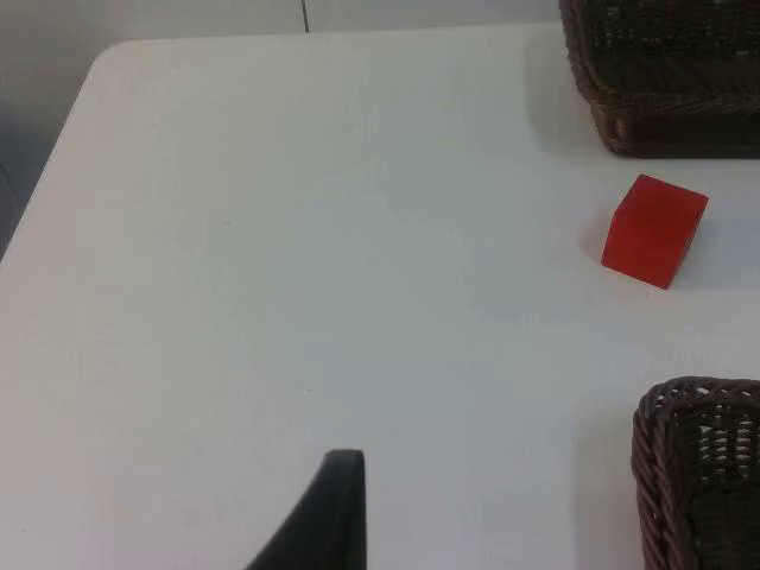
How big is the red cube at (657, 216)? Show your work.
Real size ≈ 6.7 cm
Endpoints: (633, 276), (670, 184)
Size in pixels = √((670 - 633)² + (276 - 184)²) = 99 px
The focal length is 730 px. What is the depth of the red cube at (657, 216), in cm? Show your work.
Depth = focal length × real size / size in pixels = 730 × 6.7 / 99 = 49.4 cm
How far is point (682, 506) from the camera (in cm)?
35.0
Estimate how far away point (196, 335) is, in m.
0.51
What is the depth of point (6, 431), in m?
0.46
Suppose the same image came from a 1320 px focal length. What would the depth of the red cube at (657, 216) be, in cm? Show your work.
Depth = focal length × real size / size in pixels = 1320 × 6.7 / 99 = 89.3 cm
